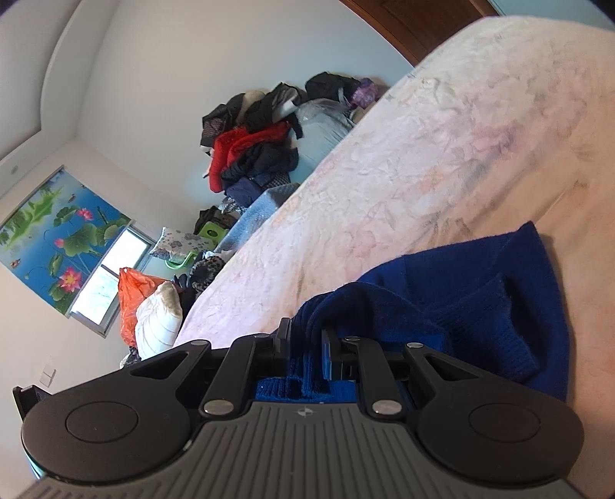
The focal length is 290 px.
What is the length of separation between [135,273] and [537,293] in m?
1.476

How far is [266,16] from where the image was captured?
159.2 centimetres

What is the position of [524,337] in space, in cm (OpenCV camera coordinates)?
(11.3, 4.1, 11.1)

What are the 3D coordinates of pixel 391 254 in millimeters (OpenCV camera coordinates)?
(84, -2, 271)

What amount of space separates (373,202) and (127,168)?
129.77 inches

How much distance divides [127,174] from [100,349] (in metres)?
1.975

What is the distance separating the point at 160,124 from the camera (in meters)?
2.318

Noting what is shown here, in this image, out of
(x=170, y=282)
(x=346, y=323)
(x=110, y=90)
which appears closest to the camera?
(x=346, y=323)

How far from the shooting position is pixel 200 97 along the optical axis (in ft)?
6.924

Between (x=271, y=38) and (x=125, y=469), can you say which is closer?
(x=125, y=469)

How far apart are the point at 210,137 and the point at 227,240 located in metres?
1.139

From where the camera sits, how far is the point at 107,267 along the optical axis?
2.225m

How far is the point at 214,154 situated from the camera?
1.753 m

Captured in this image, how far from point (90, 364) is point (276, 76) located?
2.759 m

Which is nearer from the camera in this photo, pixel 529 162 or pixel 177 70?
pixel 529 162

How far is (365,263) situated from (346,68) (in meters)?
2.127

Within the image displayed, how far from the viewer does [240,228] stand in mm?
1081

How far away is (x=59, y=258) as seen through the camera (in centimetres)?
188.5

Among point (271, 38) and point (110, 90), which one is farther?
point (110, 90)

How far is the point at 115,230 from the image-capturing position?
2411 mm

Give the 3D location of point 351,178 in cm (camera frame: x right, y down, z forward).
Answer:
(7.7, -12.8, 45.4)

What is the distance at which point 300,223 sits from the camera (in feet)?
1.766

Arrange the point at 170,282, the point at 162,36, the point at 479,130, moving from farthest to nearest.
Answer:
the point at 162,36 > the point at 170,282 > the point at 479,130
